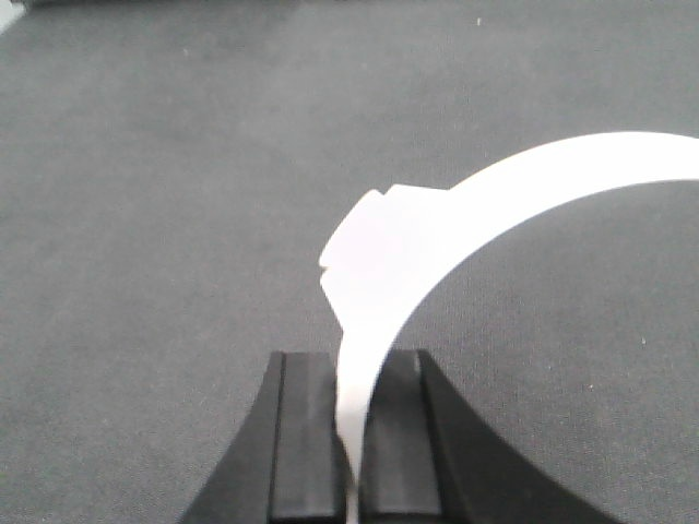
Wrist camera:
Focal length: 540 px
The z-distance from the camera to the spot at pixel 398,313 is 9.9 cm.
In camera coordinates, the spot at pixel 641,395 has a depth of 36.4 cm.
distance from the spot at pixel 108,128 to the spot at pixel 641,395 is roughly 62.3 cm
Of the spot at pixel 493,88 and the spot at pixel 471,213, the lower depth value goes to the spot at pixel 471,213.
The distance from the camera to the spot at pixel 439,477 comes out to 8.0 cm.
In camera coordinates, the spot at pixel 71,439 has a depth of 39.7 cm.
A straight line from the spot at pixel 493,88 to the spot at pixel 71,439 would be 53.0 cm long.
